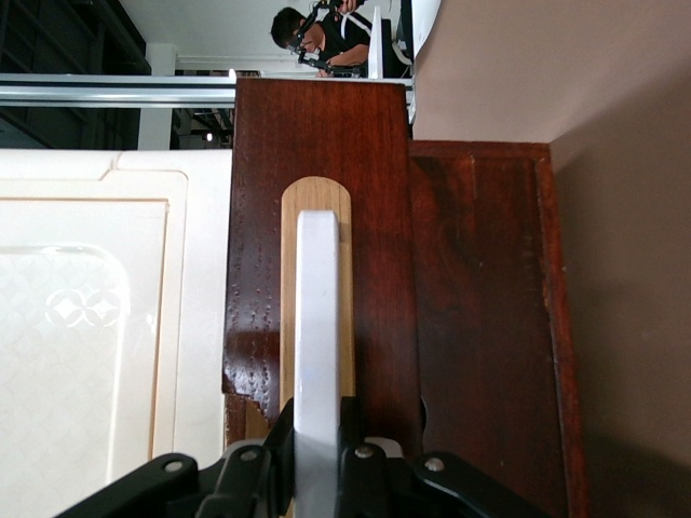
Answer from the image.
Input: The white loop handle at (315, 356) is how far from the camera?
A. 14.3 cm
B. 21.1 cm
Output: A
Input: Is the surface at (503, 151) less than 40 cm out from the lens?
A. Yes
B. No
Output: A
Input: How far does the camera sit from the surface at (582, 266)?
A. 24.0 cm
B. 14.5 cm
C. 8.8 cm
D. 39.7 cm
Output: A
